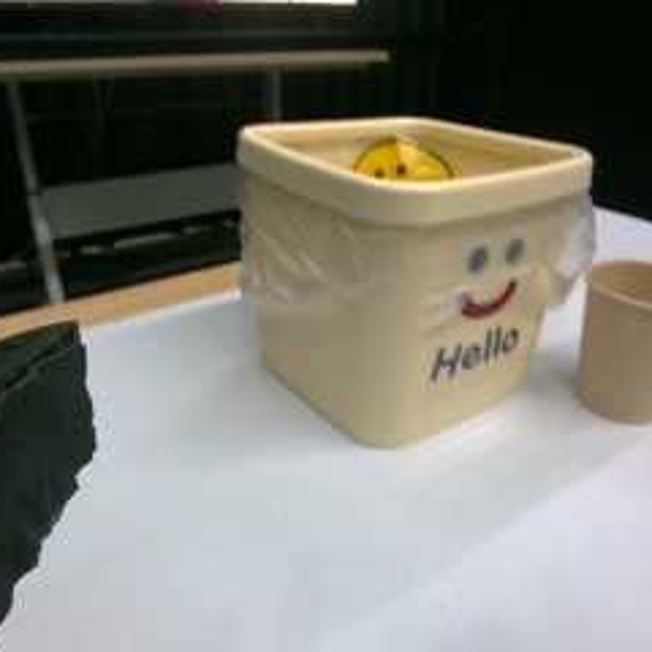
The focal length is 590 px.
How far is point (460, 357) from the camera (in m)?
0.32
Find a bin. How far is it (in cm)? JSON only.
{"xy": [408, 286], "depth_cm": 27.6}
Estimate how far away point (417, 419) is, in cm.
32.2
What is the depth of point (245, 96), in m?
2.20
